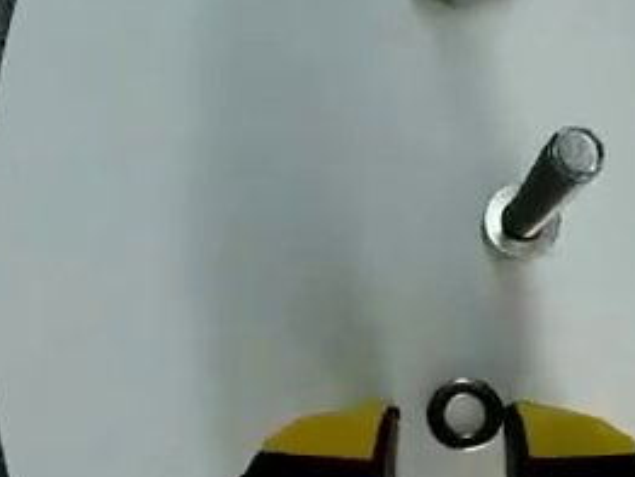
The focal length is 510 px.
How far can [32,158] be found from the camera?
6.98 inches

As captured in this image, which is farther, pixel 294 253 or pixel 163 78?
pixel 163 78

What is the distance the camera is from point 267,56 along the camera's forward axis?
159mm

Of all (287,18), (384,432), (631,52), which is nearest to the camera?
(384,432)

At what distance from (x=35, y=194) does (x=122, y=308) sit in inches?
2.38

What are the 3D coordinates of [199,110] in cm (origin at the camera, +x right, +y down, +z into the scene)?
(-4.0, -4.1, 16.2)

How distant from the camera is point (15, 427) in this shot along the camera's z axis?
0.162 metres

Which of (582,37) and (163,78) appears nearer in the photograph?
(582,37)

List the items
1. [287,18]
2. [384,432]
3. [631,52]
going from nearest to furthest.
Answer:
[384,432] < [631,52] < [287,18]

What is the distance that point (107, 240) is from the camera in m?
0.162

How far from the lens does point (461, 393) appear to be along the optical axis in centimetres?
12.8

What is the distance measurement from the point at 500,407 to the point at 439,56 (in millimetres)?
105

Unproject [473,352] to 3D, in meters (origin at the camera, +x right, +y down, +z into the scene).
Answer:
(0.041, 0.031, 0.131)

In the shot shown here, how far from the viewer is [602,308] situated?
4.88 inches

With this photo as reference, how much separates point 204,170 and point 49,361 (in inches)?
3.53

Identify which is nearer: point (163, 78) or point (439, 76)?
point (439, 76)

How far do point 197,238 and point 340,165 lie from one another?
0.049m

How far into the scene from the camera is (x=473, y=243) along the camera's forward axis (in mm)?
135

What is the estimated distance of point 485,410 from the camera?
0.127 metres

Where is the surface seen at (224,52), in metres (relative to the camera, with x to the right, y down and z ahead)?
(-0.033, -0.062, 0.164)

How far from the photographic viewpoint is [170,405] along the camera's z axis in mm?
148

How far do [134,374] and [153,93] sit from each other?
0.093 meters

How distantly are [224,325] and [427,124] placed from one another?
0.084 meters
